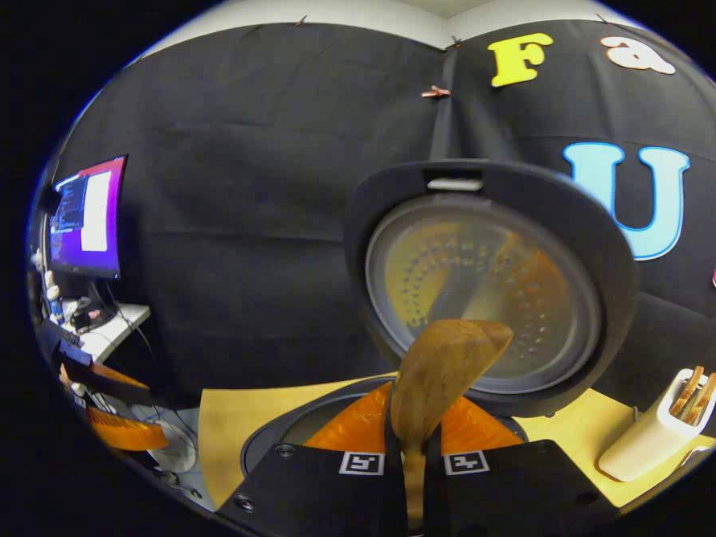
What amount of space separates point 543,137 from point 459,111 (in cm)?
31.8

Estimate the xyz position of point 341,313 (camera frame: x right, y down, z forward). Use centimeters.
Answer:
(-7.4, 21.8, 110.5)

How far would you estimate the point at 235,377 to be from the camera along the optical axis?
963mm

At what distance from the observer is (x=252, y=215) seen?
0.81 m

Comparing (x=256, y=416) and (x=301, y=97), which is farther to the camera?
(x=301, y=97)

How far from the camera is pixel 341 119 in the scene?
76.2 centimetres

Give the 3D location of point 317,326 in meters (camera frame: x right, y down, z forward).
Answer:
(-0.179, 0.280, 1.076)

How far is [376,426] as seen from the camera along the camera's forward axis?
87mm

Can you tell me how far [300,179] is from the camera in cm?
81.7

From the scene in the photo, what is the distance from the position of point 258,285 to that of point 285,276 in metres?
0.11

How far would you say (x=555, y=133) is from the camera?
1.463 feet

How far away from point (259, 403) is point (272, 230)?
0.63 meters

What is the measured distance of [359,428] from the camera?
86 mm

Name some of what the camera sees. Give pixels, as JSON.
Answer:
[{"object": "spoon", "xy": [441, 375]}, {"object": "monitor", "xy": [87, 215]}, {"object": "raised lid", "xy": [489, 287]}]

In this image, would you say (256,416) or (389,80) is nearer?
(256,416)

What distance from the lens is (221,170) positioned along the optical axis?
27.26 inches

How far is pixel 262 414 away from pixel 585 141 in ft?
3.40

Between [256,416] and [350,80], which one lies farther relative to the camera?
[350,80]
